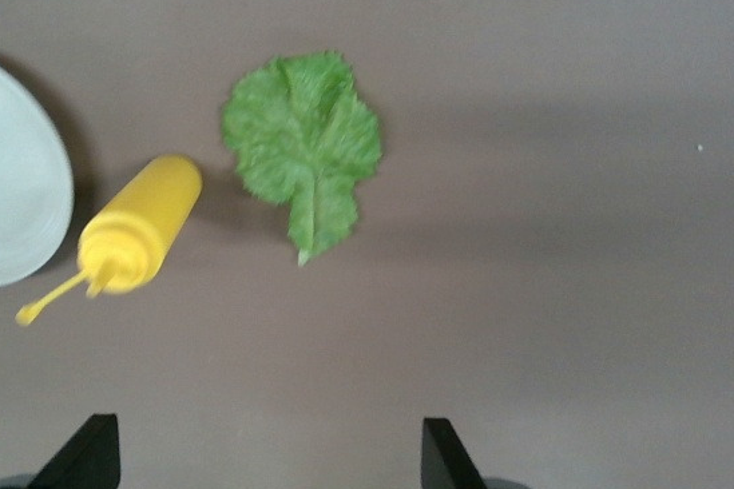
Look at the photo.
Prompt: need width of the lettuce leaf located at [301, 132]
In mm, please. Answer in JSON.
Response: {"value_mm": 111}

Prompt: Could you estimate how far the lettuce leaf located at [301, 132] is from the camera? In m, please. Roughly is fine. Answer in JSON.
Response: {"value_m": 0.39}

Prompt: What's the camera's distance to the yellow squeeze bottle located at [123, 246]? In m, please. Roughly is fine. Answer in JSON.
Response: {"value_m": 0.28}

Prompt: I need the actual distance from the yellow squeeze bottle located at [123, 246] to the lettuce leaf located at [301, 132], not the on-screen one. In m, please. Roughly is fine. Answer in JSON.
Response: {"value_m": 0.17}

